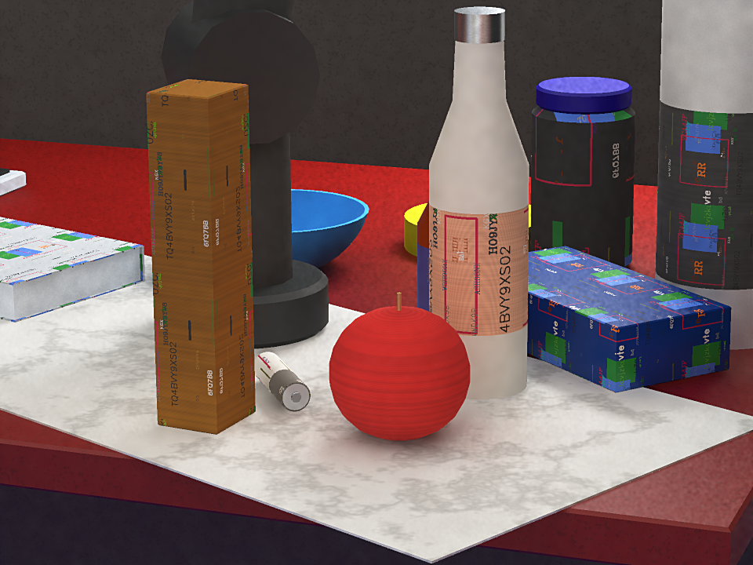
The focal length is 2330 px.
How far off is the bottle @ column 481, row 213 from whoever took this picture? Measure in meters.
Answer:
1.38 metres
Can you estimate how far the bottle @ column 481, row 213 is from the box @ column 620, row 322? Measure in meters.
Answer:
0.11 metres
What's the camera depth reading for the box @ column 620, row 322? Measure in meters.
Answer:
1.42 metres
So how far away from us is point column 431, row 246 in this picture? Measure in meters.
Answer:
1.40 metres
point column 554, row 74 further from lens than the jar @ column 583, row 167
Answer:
yep
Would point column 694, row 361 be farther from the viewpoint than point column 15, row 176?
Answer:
nope
